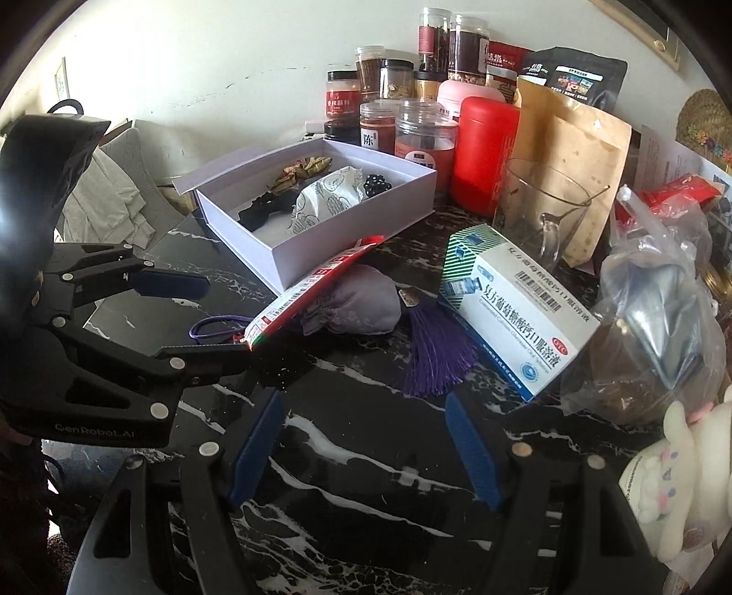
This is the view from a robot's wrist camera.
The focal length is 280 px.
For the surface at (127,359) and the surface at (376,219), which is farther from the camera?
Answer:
The surface at (376,219) sits farther back.
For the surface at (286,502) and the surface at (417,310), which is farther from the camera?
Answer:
The surface at (417,310) sits farther back.
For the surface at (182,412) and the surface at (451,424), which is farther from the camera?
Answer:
The surface at (182,412) sits farther back.
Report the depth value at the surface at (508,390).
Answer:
Approximately 190 millimetres.
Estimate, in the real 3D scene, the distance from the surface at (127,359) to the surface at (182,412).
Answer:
Roughly 125 millimetres.
